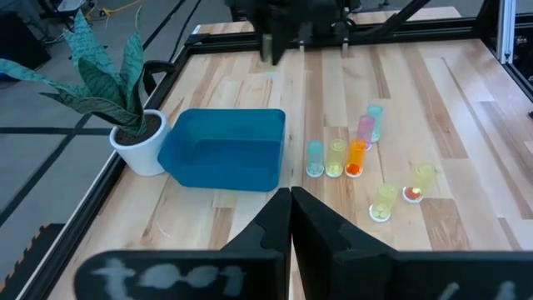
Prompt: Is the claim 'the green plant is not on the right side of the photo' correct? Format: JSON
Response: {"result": "yes"}

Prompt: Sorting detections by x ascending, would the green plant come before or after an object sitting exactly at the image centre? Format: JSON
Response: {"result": "before"}

